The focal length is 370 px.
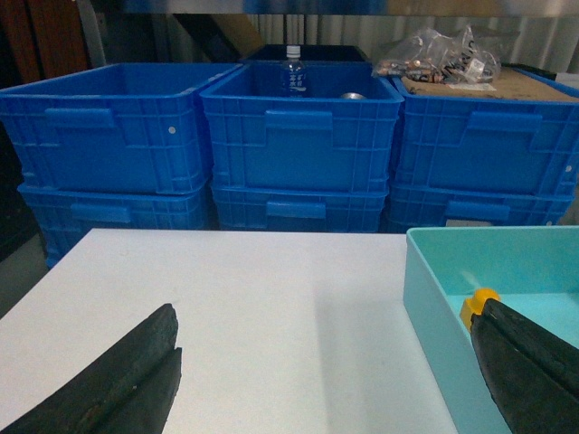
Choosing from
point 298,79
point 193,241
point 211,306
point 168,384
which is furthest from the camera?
point 298,79

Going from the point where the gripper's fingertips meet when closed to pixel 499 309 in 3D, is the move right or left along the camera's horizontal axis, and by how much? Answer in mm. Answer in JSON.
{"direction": "right", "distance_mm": 43}

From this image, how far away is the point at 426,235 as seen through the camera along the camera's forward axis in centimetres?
42.9

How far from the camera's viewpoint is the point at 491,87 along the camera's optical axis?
28.63 inches

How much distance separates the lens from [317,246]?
22.82 inches

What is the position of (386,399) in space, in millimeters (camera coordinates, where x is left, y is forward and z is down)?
(-85, 349, 166)

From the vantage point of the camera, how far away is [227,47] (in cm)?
131.1

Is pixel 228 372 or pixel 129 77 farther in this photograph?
pixel 129 77

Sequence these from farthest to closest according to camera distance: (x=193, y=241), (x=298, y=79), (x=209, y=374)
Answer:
(x=298, y=79) → (x=193, y=241) → (x=209, y=374)

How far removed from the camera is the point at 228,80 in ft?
2.276

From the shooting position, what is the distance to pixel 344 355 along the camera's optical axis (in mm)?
394

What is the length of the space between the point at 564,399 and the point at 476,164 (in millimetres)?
618

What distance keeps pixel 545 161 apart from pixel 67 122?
0.759 meters

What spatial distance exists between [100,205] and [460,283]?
22.53 inches

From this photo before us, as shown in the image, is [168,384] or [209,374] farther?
[209,374]

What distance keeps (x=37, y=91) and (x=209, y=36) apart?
0.825 m

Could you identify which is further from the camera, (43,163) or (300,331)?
(43,163)

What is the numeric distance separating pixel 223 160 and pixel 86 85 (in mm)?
371

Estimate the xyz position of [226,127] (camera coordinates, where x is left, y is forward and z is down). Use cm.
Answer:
(11.3, 58.7, -16.0)

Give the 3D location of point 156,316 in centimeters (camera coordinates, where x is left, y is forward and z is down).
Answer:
(3.5, 9.1, 2.2)

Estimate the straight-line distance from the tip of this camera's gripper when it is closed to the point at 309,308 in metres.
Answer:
0.368

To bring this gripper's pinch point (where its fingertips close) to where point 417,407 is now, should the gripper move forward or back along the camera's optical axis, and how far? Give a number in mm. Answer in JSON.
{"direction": "forward", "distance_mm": 242}

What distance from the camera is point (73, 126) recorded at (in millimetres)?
548

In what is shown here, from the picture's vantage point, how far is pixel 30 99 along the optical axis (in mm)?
540

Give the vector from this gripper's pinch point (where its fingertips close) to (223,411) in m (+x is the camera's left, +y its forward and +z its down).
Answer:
(0.077, 0.238, 0.149)

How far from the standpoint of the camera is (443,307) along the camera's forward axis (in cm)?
33.4

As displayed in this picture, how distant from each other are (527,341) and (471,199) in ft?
2.041
